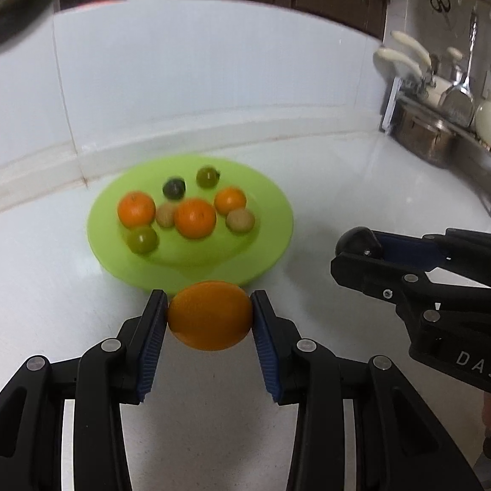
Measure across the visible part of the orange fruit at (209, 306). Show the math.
True size: about 3.0 cm
Edge pixels: (209, 280), (209, 351)
Size in the image = 351 - 280 = 71 px
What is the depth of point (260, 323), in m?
0.10
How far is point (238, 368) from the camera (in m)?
0.17
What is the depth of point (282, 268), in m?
0.24
